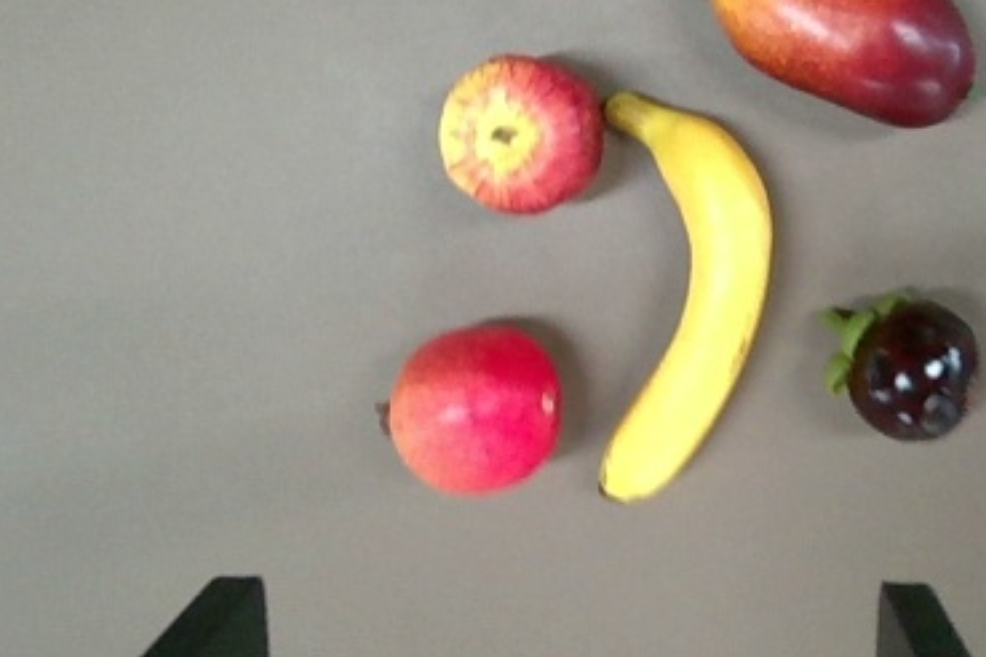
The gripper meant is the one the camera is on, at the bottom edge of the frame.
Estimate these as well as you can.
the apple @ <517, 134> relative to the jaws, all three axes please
Travel 40 millimeters left, 84 millimeters up and 277 millimeters forward.
